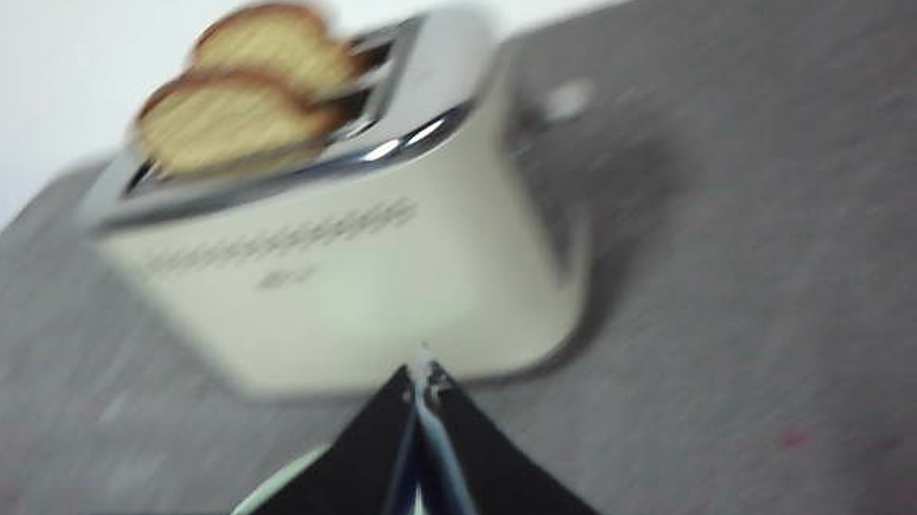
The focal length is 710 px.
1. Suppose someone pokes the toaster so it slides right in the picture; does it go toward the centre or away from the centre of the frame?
toward the centre
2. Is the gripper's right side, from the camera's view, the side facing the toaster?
no
